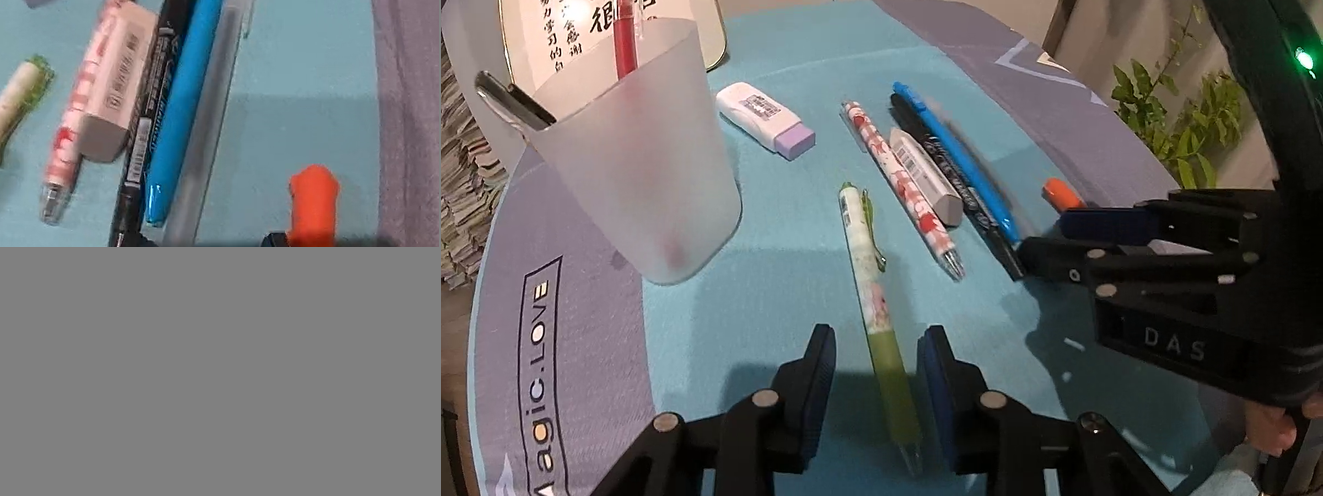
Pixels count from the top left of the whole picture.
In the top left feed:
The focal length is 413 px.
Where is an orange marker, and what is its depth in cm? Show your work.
Position in the image: (314, 218)
Opposite edges: (291, 221), (336, 223)
Apparent size = √((336 − 291)² + (223 − 221)²) = 45 px
True size ≈ 1.4 cm
Depth = focal length × true size / apparent size = 413 × 1.4 / 45 = 12.8 cm
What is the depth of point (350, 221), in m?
0.128
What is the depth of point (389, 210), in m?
0.129
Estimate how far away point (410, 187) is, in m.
0.132
